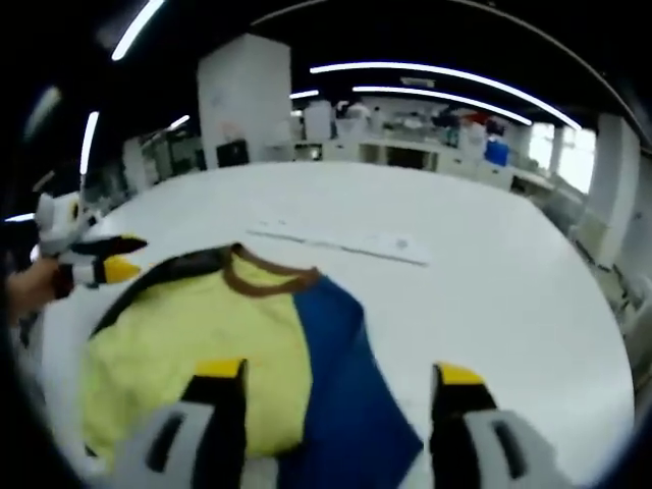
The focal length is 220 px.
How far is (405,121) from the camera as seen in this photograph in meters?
4.622

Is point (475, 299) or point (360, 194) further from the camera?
point (360, 194)

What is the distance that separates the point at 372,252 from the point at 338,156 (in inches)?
81.23

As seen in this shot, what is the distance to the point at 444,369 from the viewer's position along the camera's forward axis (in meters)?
0.091

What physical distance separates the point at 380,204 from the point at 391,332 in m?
0.314

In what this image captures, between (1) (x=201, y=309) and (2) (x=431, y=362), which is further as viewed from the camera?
(1) (x=201, y=309)

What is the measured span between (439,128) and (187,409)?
20.629 ft

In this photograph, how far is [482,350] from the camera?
152mm

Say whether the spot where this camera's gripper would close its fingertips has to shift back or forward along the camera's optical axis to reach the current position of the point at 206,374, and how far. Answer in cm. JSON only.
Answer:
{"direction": "back", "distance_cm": 4.6}

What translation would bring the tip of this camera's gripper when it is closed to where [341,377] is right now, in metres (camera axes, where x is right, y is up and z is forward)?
(-0.006, -0.026, 0.011)

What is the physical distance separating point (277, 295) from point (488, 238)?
0.359 m

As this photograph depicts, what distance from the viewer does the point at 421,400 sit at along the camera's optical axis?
0.128 meters

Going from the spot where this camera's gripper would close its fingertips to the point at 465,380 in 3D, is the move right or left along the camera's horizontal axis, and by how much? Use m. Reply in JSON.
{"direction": "right", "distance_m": 0.051}

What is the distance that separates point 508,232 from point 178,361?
56.7 centimetres

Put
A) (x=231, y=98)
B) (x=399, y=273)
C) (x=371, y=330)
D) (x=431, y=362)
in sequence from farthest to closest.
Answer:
1. (x=231, y=98)
2. (x=399, y=273)
3. (x=371, y=330)
4. (x=431, y=362)

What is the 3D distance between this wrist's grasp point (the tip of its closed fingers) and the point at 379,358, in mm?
49

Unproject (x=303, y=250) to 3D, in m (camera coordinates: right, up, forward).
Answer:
(-0.044, 0.020, 0.297)

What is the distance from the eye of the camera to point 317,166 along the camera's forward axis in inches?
31.10

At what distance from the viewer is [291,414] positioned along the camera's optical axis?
121mm

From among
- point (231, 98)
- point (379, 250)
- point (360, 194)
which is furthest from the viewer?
point (231, 98)

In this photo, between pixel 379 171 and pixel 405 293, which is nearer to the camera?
pixel 405 293

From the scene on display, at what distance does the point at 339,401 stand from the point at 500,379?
143mm

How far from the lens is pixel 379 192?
499 mm

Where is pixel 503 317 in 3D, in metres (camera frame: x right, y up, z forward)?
(0.189, -0.059, 0.178)

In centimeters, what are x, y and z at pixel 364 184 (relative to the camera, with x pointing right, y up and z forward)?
(8.1, 21.6, 55.0)

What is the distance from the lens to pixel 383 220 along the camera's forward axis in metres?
0.364

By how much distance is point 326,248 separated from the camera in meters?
0.300
